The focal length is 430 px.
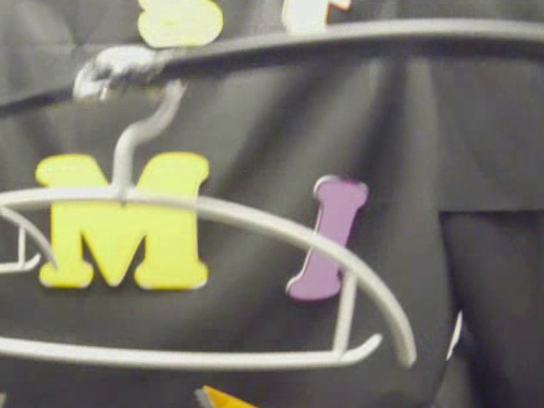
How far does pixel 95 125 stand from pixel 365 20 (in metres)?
0.600

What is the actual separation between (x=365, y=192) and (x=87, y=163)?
0.533 m

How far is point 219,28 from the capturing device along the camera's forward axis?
763 millimetres

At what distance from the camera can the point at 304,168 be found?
2.630 feet

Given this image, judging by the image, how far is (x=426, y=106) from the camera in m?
0.795

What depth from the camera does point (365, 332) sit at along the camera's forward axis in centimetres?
83.9

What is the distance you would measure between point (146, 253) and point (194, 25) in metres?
0.507

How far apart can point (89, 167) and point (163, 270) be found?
270mm

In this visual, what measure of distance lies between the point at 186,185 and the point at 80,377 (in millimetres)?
513

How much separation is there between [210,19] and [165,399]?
0.893m

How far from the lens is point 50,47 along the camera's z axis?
29.48 inches

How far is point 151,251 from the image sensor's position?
0.798 m

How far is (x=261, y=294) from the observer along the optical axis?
0.830 meters

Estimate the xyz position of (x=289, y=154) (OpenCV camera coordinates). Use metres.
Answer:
(0.036, -0.104, 0.807)

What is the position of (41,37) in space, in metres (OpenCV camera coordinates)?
(-0.425, -0.410, 0.742)

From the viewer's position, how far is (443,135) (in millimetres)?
771

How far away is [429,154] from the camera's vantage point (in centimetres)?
79.2

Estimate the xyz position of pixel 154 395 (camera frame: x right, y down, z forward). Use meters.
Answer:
(-0.231, 0.471, 0.834)
